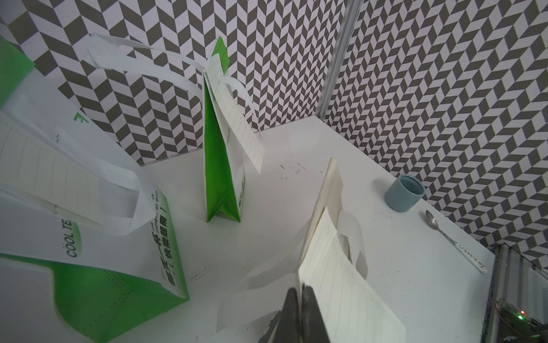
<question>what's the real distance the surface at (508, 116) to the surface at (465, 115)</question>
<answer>7.7cm.</answer>
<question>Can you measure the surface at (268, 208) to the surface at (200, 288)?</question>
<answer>19.2cm.</answer>
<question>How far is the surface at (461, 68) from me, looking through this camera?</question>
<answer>46.5cm.</answer>
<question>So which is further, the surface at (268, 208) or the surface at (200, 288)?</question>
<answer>The surface at (268, 208).</answer>
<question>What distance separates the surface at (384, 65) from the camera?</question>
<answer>58.2cm.</answer>
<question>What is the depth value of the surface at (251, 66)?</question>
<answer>48.8cm.</answer>
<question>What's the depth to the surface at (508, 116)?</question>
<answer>43.8cm.</answer>
